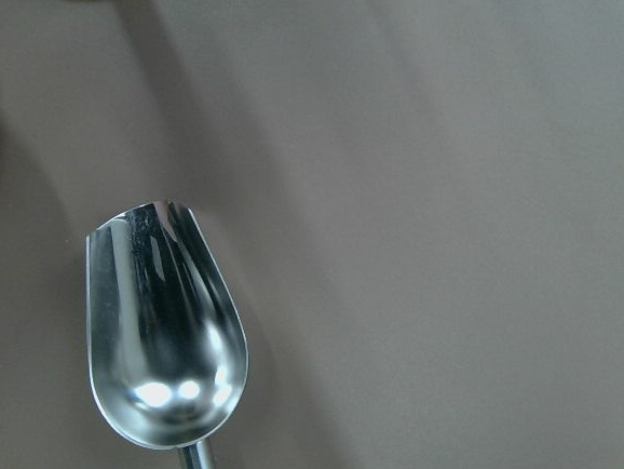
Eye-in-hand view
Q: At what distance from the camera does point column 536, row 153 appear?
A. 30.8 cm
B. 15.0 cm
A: A
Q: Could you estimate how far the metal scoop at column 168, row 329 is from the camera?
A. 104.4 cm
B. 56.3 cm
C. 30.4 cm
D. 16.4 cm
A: C
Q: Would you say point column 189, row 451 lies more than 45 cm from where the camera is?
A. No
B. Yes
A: A
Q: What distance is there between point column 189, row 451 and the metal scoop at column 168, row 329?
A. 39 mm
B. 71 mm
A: B
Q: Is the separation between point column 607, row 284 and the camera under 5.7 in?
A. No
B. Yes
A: A
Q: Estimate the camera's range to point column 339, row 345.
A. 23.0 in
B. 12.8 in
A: B
